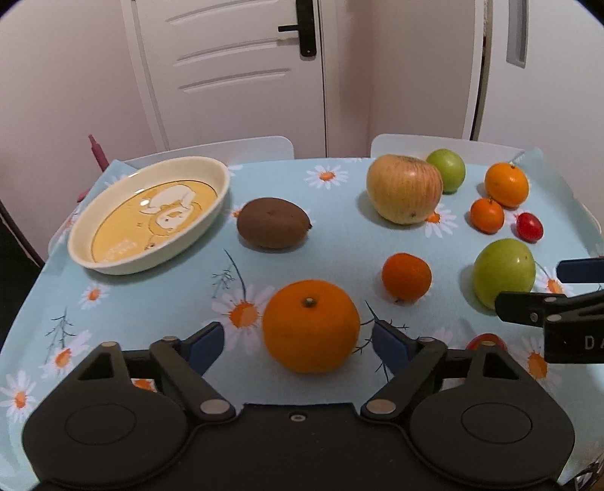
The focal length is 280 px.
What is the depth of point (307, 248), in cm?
24.4
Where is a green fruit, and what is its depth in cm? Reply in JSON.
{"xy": [504, 266], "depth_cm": 15.6}
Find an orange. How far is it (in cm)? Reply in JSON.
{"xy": [311, 323], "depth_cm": 14.4}
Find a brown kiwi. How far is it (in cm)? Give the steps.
Pixel: (267, 222)
Opposite edges: (237, 218), (309, 228)
Span in the image = √((309 − 237)² + (228 − 218)²) = 73 px
Physical span ≈ 6.2 cm
Distance = focal length × physical span / span in the image = 280 × 6.2 / 73 = 23.8 cm
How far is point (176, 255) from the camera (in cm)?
25.0
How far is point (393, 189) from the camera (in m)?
0.22
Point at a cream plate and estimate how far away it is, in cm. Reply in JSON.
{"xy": [145, 219], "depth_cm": 28.9}
